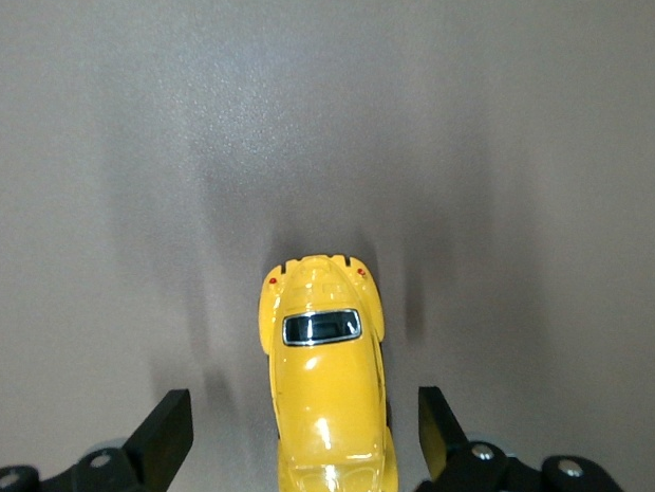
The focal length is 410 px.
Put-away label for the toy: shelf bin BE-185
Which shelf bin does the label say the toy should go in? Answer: Bin BE-185
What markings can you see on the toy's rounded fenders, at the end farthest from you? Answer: There is a small red dot on each of the fenders.
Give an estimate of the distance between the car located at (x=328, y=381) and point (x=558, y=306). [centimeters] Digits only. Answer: 10.7
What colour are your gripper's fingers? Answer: My gripper's fingers are black.
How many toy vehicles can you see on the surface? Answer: I can see one toy vehicle.
